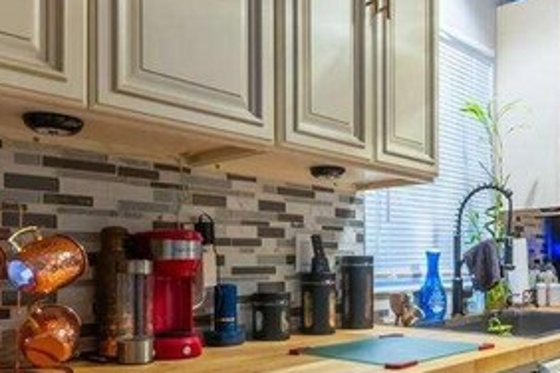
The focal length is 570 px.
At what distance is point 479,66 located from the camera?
2603mm

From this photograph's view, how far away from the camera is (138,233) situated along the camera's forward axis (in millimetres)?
1363

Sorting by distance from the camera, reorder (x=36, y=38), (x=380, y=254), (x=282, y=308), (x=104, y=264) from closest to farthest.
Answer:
(x=36, y=38), (x=104, y=264), (x=282, y=308), (x=380, y=254)

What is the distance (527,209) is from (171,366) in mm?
1883

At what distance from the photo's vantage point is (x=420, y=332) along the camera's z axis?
1667 mm

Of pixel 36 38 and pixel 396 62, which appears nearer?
pixel 36 38

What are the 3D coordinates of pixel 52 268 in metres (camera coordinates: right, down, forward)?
(-0.41, 0.16, 1.13)

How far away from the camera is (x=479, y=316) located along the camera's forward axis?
2031 millimetres

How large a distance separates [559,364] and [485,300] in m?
0.72

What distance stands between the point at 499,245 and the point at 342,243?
775 millimetres

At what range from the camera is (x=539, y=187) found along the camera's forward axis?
2.42m

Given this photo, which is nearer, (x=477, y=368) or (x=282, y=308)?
(x=477, y=368)

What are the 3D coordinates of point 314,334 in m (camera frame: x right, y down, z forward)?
(0.10, 0.43, 1.62)

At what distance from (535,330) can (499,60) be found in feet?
4.31

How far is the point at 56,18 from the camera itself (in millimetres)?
1061

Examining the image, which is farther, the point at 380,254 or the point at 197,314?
the point at 380,254

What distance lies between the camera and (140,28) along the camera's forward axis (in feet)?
3.79

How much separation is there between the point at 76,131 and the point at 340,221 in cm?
93

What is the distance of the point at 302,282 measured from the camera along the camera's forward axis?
1691 mm

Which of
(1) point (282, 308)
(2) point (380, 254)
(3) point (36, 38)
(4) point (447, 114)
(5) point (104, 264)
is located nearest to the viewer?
(3) point (36, 38)

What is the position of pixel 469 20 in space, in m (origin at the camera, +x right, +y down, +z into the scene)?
(0.83, -0.71, 2.52)

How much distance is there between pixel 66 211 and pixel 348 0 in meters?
0.85

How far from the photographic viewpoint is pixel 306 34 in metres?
1.43
